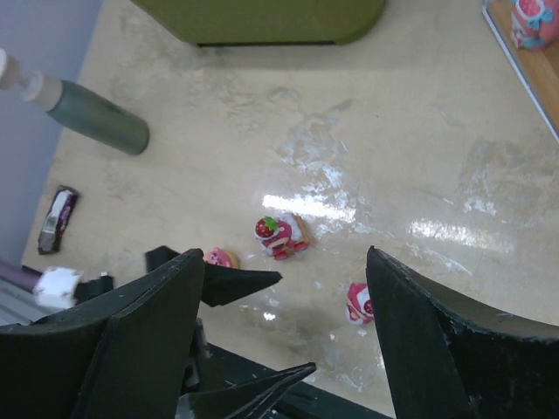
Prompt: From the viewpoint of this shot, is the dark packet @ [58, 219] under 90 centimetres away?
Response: Yes.

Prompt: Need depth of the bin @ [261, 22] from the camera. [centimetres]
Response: 42.5

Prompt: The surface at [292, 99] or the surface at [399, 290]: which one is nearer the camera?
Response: surface at [399, 290]

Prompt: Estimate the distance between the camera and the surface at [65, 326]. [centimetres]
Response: 6.7

